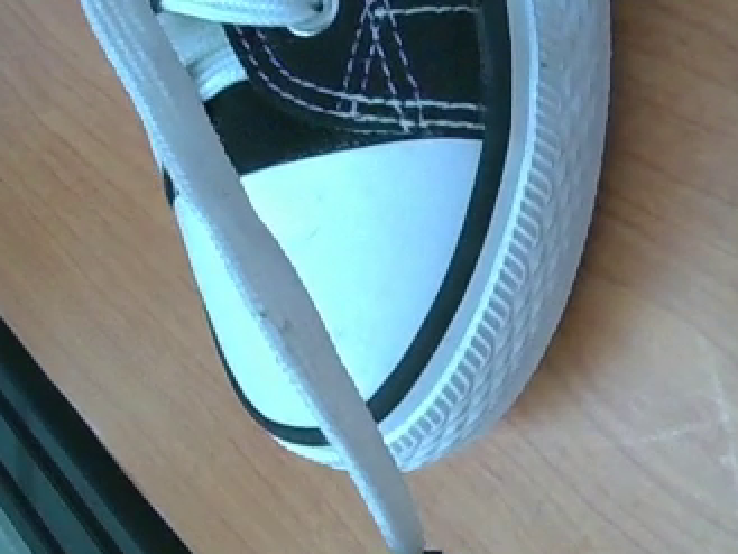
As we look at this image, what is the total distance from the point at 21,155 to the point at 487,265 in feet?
0.699

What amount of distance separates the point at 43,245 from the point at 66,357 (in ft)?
0.123

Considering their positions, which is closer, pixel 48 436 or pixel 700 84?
pixel 700 84

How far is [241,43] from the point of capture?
146 millimetres

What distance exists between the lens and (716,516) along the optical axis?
146 millimetres

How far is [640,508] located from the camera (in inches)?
6.13

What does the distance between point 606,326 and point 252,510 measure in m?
0.121

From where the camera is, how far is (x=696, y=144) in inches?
5.51

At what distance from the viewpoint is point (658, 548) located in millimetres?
154

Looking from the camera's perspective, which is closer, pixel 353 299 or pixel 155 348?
pixel 353 299

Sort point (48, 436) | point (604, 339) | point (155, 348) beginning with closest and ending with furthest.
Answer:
point (604, 339)
point (155, 348)
point (48, 436)

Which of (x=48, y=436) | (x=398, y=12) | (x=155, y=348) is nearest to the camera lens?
(x=398, y=12)

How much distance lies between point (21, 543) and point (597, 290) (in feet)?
0.892

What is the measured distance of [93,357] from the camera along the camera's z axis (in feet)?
0.924

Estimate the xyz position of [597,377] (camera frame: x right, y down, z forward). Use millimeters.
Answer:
(42, 18, 158)

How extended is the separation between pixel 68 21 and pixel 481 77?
0.577ft

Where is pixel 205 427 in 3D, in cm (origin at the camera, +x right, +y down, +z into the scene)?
(-4.5, 4.2, 24.4)

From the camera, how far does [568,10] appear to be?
13.3cm

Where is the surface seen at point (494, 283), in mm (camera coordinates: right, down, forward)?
(19, 1, 134)

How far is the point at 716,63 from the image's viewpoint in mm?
136

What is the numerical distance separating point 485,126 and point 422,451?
0.179 feet

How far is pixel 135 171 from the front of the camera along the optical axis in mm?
250

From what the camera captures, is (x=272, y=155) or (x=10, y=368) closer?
(x=272, y=155)
